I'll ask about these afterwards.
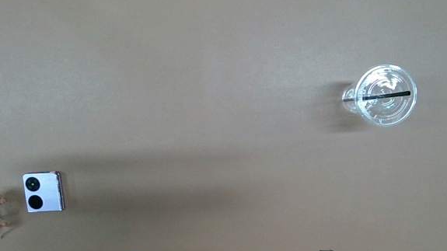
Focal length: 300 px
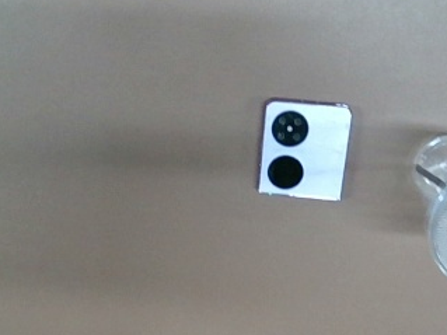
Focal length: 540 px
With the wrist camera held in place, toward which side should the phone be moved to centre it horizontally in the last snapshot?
left
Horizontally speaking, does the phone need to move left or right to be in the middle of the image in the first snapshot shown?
right
